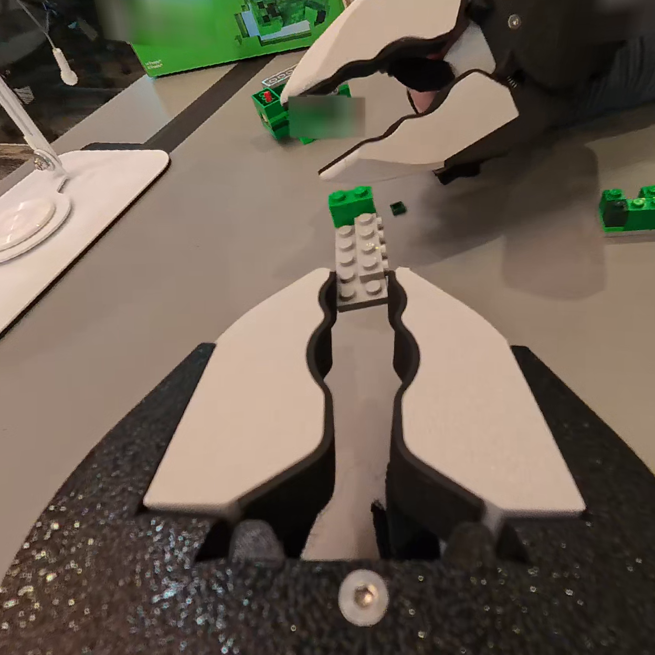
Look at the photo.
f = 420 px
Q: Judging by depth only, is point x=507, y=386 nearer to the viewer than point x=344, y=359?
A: Yes.
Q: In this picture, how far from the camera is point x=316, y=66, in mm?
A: 172 millimetres.
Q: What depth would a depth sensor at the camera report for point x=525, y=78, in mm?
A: 179 millimetres.
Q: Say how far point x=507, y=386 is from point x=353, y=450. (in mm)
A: 99 millimetres.
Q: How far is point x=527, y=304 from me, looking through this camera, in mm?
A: 186 millimetres.
